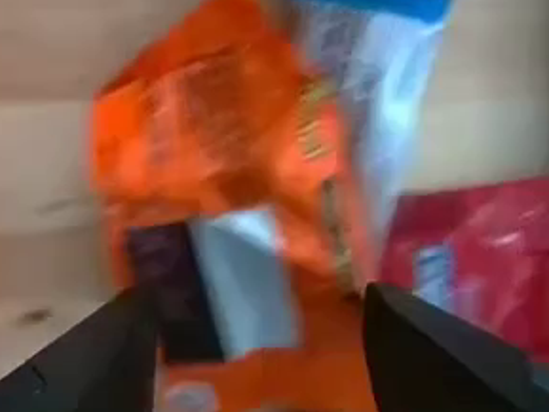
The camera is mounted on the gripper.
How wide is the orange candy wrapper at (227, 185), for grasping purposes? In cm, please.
Just about 4.8 cm.
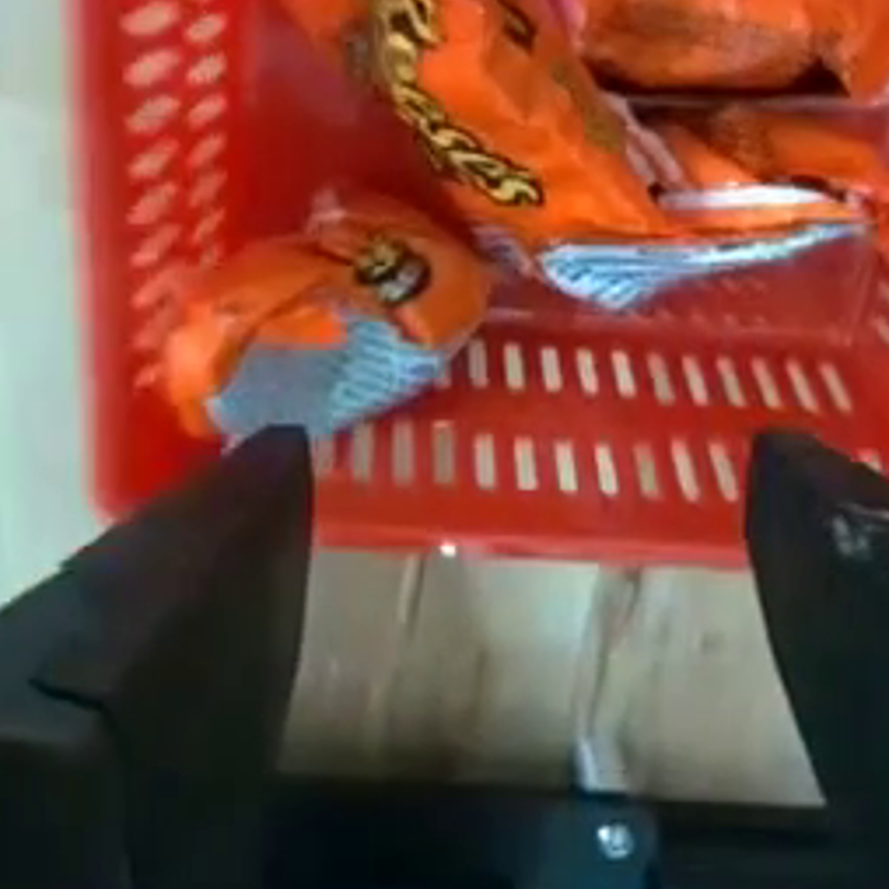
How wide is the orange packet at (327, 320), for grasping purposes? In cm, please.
Just about 3.3 cm.
